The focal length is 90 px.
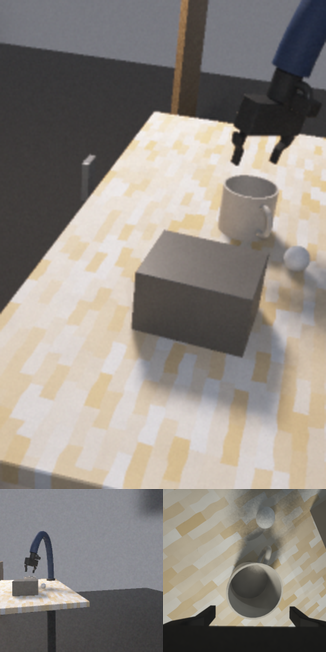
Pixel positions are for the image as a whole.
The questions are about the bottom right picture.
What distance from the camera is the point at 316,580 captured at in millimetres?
231

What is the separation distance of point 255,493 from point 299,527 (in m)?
0.130

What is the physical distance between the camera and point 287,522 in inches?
8.18

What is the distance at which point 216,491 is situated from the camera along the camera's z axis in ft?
0.633

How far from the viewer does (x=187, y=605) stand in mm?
217

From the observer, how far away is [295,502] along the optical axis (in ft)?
0.667

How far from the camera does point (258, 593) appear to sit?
220 mm

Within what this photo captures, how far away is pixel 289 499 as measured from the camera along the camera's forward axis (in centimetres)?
20.2

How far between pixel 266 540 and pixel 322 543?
0.158m

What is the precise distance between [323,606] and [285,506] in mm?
299

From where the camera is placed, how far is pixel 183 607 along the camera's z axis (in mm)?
217

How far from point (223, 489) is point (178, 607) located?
0.874 feet

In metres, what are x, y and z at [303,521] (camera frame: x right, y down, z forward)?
(0.152, -0.123, 0.210)

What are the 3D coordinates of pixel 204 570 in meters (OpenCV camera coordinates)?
(-0.084, 0.000, 0.210)
